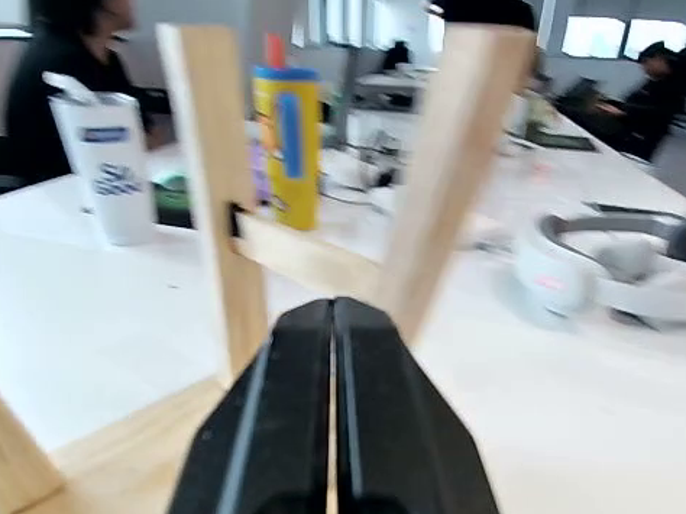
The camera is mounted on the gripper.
the depth at the seat board near x=128, y=479 in inches? Tell me briefly.
=> Close to 9.7 in.
In this picture, how far from the camera is the surface at x=10, y=464 in inches? Tell me briefly.
=> 8.1 in, roughly.
please estimate depth for the surface at x=209, y=139
Use inches. Tell me briefly.
=> It's about 8.7 in away.
Estimate how far from the lens the surface at x=238, y=204 is. Use inches. Tell me briefly.
=> Its depth is about 9.2 in.
